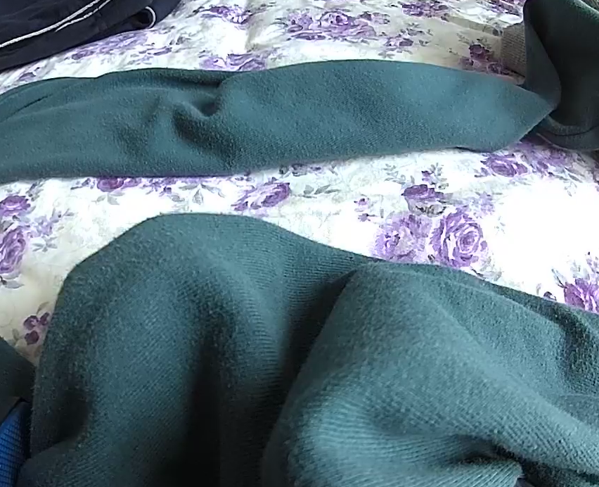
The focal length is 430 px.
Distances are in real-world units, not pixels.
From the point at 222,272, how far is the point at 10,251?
0.101 meters

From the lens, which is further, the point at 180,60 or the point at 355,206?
the point at 180,60

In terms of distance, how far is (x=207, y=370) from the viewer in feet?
0.259

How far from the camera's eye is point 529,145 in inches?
7.34

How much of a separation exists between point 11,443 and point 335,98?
16.2cm

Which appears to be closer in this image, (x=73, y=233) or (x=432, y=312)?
(x=432, y=312)

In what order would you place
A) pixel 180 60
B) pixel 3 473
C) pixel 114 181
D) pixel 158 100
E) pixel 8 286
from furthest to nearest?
pixel 180 60 → pixel 158 100 → pixel 114 181 → pixel 8 286 → pixel 3 473

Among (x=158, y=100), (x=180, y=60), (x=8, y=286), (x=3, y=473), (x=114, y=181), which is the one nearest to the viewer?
(x=3, y=473)

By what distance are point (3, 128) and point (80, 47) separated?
0.133m

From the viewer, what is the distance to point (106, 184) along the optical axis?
15.7 centimetres

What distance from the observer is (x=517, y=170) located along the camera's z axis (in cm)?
16.9

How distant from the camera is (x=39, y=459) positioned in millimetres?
70

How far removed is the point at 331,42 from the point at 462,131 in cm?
12.2

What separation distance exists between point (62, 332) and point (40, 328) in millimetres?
48

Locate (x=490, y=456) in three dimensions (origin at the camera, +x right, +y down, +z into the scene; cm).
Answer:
(3.6, 3.6, 6.6)

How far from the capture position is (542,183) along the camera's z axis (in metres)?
0.163

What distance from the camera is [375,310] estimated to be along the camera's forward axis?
0.271 feet

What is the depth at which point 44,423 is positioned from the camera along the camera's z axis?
7.3cm

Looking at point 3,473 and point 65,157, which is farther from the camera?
point 65,157

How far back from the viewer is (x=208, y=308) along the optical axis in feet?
0.267

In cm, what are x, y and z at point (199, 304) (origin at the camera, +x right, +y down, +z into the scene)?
(-1.9, 1.2, 8.1)

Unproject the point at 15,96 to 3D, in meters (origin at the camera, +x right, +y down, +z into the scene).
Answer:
(-0.145, -0.082, 0.184)
